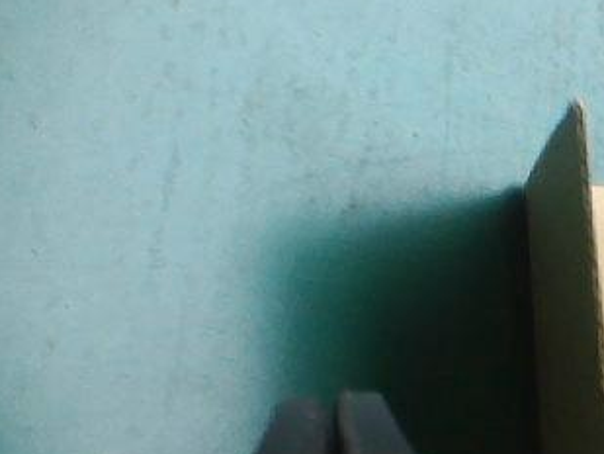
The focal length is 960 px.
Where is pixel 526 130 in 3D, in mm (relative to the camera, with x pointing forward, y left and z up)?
(328, -77, 33)

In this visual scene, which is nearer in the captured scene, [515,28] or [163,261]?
[163,261]

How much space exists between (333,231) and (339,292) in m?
0.02

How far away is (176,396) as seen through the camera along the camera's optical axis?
0.26 m

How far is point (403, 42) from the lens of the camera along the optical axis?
31.2 centimetres

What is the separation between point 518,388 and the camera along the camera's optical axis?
0.30 m

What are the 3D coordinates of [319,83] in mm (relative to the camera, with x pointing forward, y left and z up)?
(295, -5, 44)

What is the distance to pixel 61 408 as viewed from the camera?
24.3 centimetres

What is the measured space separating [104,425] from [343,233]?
8.9 cm

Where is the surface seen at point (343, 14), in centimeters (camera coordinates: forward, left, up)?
(30.4, -1.3, 6.7)

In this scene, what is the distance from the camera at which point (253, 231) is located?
27.5 centimetres

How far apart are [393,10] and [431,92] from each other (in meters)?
0.03

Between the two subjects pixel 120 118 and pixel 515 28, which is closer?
pixel 120 118

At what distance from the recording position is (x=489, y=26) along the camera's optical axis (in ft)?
1.08

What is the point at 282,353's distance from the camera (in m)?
0.27

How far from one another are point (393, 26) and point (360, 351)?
10.6 centimetres

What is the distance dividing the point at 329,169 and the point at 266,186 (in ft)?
0.07

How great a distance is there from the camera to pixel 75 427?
243 mm

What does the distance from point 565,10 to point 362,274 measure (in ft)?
0.44

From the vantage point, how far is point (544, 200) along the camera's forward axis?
301 mm

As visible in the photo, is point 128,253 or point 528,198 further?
point 528,198
